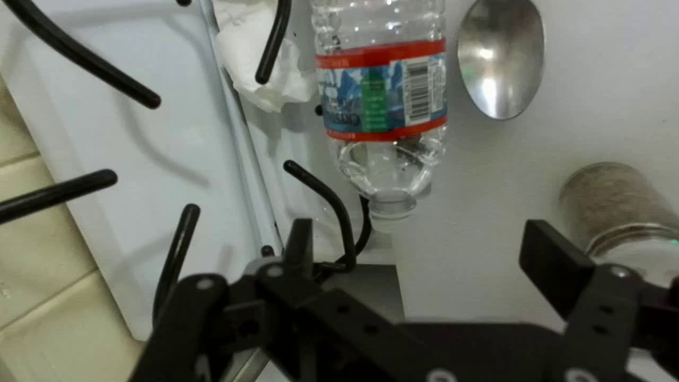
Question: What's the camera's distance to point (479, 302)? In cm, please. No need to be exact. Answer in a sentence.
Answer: The camera is 27 cm from point (479, 302).

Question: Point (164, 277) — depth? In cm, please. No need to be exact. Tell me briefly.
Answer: Close to 16 cm.

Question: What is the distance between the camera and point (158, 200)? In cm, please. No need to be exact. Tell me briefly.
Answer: Around 25 cm.

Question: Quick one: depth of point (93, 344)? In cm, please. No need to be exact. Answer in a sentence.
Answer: I'd say 25 cm.

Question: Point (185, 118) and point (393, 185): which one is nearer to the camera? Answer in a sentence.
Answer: Point (393, 185) is in front.

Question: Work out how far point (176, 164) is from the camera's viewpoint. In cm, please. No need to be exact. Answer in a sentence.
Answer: Its depth is about 26 cm.

